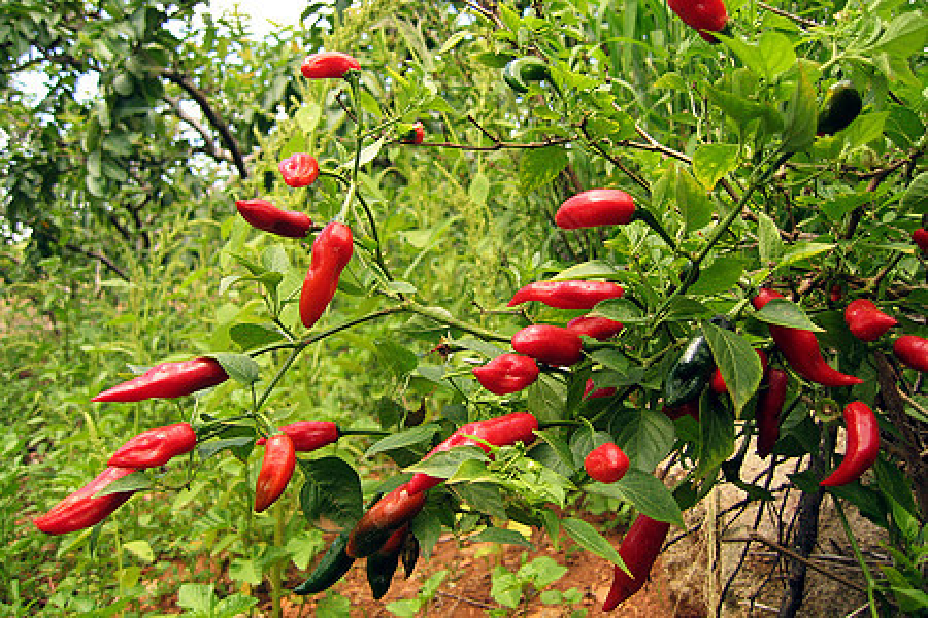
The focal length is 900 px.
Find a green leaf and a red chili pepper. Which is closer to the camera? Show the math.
Green leaf: at (735, 363), depth ~ 34.1 cm
Red chili pepper: at (168, 382), depth ~ 38.9 cm
Compare the depths: 34.1 < 38.9
Closer to the camera: green leaf
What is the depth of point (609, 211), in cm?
36.5
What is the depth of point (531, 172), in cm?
50.4
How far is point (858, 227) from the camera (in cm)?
43.7
